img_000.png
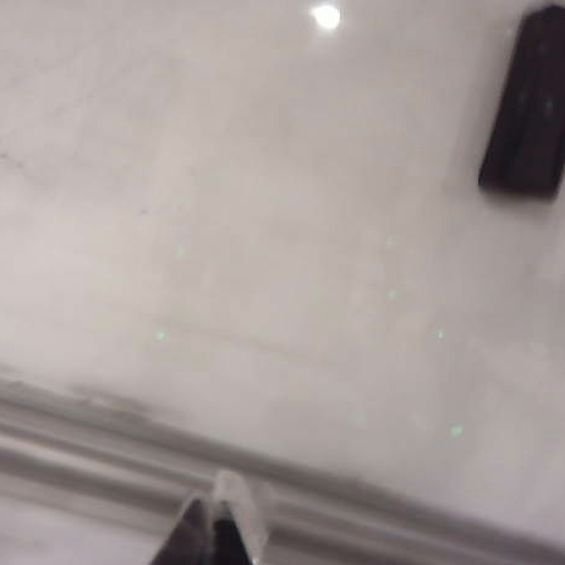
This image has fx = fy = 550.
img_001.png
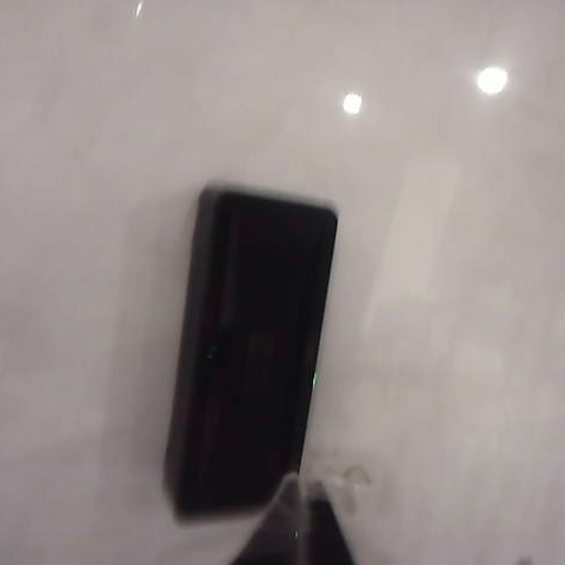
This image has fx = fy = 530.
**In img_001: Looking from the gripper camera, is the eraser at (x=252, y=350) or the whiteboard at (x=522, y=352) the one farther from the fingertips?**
The whiteboard.

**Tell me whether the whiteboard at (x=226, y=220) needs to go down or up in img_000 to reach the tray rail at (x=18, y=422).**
Down.

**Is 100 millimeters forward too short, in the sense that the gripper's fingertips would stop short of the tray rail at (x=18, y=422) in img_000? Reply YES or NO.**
YES.

